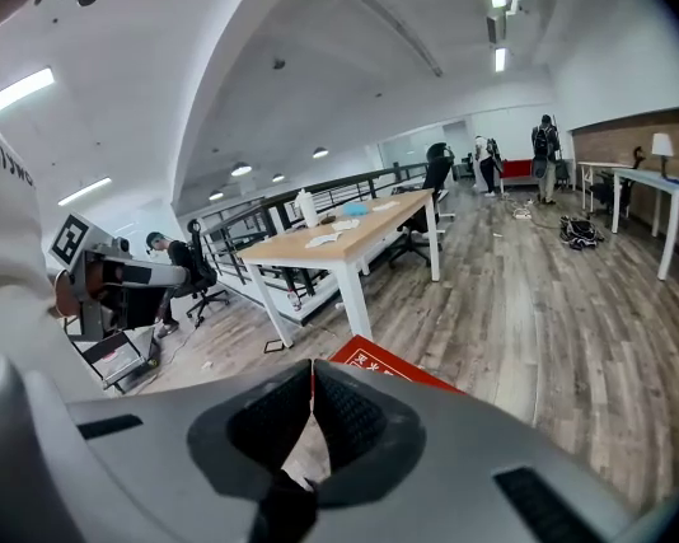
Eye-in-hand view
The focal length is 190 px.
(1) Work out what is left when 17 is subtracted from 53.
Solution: 36
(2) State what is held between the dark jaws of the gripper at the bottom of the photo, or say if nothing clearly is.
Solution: nothing clearly held
(3) At what distance from the camera does point x=338, y=316 appear? No need to be exact.
Solution: 1.5 meters.
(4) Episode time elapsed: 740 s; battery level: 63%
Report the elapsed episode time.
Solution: 740 s
(5) How much extra distance from the camera does point x=308, y=350 have compared with the red box at pixel x=390, y=366? No need to be exact.
Solution: 0.8 meters more distance.
(6) Kindly provide the distance between point x=443, y=251 and point x=248, y=356. No need to be exact.
Solution: Estimated: 2.2 meters.
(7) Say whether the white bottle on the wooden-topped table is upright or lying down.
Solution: upright
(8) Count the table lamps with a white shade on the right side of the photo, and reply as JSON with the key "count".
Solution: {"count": 1}
(9) Estimate how far from the lens point x=220, y=329 is. No need to be exact.
Solution: 1.7 meters from the camera.
